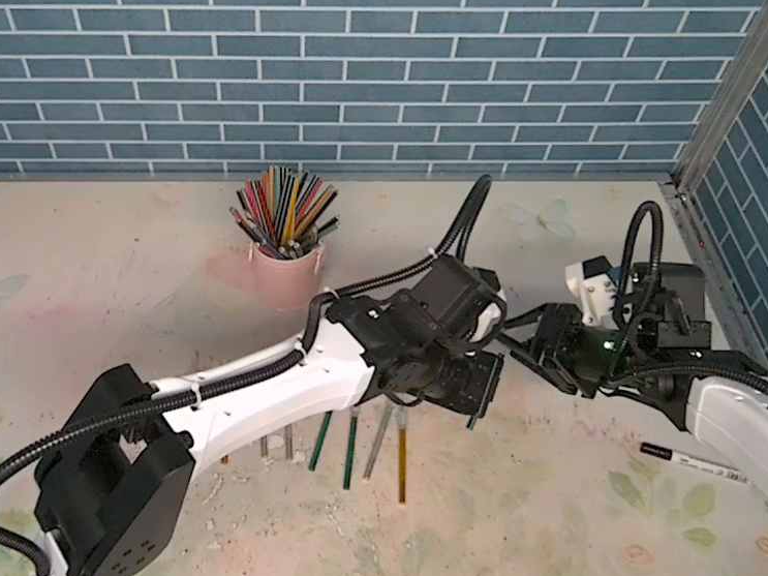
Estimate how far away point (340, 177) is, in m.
1.247
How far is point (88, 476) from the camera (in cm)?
52.3
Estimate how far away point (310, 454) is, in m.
0.932
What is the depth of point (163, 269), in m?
1.120
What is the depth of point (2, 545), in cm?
50.6
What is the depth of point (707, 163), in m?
1.235
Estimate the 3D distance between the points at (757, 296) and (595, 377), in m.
0.500
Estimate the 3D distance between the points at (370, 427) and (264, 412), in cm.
44.4
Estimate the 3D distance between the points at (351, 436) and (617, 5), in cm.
67.6
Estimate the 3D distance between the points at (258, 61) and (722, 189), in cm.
75.1
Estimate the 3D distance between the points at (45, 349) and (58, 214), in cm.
24.1
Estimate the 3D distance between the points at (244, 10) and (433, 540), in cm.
71.5
